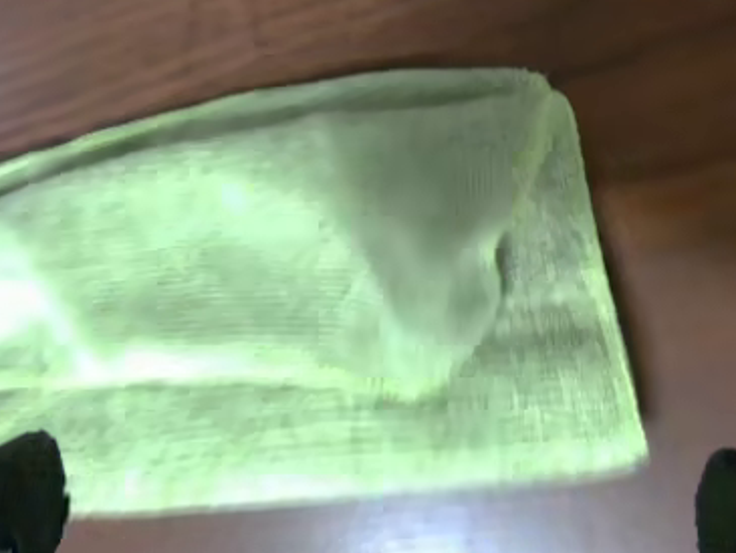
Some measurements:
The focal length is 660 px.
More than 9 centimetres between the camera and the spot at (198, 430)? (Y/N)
Y
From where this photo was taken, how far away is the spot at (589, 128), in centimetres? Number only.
16.2
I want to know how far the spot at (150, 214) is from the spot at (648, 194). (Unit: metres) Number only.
0.130
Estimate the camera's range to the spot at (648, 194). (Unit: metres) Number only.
0.158
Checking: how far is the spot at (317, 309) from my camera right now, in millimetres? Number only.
173
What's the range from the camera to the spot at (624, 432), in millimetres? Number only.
160
